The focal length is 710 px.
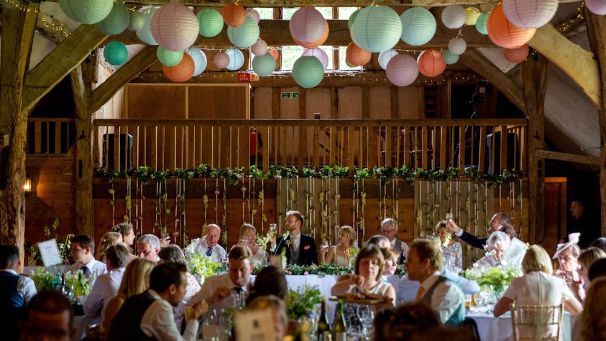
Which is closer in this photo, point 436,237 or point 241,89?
point 436,237

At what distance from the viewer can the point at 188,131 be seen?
11125 mm

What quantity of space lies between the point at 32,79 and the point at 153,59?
3527 mm

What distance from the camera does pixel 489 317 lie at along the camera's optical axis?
5.64 meters

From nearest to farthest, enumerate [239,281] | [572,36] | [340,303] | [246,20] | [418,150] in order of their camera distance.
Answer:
[340,303], [239,281], [246,20], [572,36], [418,150]

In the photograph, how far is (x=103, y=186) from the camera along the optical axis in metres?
11.1

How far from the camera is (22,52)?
26.6 feet

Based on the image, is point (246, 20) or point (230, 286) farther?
point (246, 20)

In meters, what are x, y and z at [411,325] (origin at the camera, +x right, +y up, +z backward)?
(0.42, -0.61, -2.79)

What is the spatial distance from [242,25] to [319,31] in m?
1.00

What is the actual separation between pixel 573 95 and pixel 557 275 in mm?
5727

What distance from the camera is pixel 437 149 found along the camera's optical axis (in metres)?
15.5

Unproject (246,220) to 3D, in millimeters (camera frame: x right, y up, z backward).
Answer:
(-872, -773, -11102)

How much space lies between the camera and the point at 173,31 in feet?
21.2

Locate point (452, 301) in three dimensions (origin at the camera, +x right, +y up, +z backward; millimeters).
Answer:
(898, -784, -4273)

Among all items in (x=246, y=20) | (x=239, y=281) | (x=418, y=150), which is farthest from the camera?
(x=418, y=150)

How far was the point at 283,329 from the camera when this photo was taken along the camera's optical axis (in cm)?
219

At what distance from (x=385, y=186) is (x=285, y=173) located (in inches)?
61.0

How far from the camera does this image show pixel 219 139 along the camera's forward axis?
35.8 ft

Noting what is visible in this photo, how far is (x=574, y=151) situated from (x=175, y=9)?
893 cm

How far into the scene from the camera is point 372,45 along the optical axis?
20.5 ft

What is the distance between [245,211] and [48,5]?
4.14 m

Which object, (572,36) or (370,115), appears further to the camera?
(370,115)
